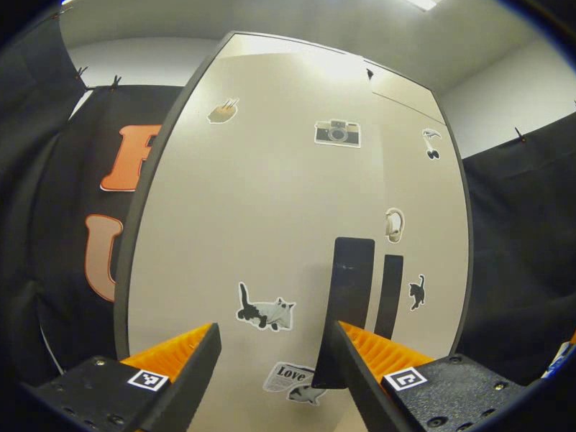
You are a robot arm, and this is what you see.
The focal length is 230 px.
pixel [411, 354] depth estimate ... 0.09 meters.
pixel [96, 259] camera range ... 0.53 meters.
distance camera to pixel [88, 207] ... 0.54 meters.
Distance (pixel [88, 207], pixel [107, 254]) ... 0.19 meters.
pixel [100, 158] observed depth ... 0.57 meters.
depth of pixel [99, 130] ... 0.58 meters.
